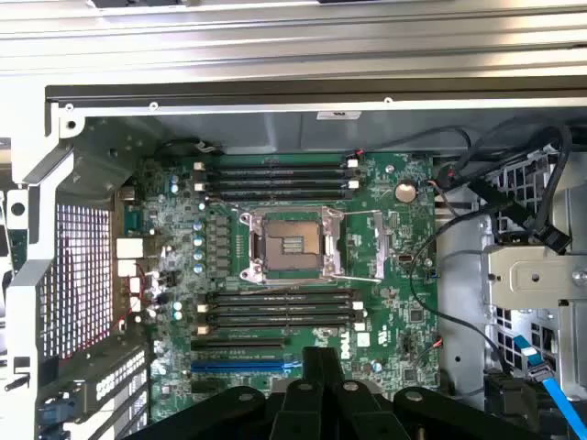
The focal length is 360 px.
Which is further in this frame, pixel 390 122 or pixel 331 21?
pixel 331 21

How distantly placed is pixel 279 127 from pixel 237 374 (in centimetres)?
24.0

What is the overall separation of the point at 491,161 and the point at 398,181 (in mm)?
93

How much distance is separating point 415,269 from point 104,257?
29.1cm

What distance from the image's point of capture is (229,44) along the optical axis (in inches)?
15.09

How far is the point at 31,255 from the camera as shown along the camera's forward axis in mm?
223

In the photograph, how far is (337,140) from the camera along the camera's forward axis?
32.2 cm

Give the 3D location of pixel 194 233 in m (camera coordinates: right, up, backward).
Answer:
(-0.098, -0.009, -0.361)

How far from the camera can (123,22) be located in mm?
385

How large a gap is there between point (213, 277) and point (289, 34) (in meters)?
0.268

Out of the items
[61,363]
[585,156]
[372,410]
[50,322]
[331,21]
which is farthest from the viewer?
[331,21]

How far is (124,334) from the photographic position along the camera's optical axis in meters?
0.340

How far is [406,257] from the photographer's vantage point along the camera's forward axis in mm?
347

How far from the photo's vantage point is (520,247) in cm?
27.5

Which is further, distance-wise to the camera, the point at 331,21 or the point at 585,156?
the point at 331,21

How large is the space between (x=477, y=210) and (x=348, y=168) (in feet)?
0.471

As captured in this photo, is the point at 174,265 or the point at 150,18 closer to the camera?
the point at 174,265

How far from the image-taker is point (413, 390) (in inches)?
4.12

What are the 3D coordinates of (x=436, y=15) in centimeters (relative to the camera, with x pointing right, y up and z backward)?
(15.3, 22.3, -38.1)

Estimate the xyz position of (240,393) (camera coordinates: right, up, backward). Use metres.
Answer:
(-0.015, -0.049, -0.103)

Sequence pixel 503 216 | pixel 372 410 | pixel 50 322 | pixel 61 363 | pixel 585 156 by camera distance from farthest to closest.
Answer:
pixel 503 216 → pixel 585 156 → pixel 61 363 → pixel 50 322 → pixel 372 410

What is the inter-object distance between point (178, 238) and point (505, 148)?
0.318m

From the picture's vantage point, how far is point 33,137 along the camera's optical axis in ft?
0.696
